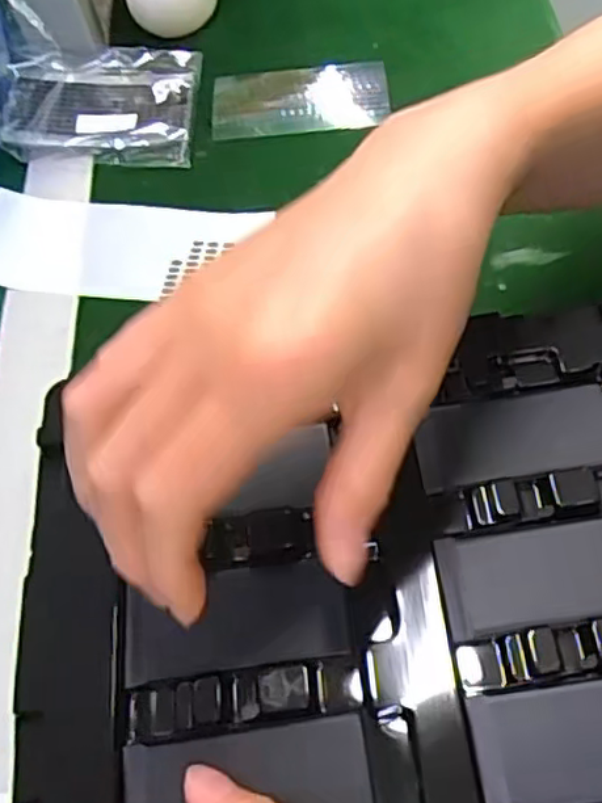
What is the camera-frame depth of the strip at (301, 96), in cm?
49.7
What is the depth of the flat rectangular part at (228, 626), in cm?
27.4
